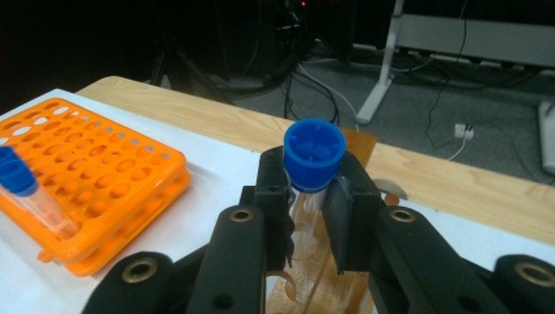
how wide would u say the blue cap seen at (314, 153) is around 0.016 meters
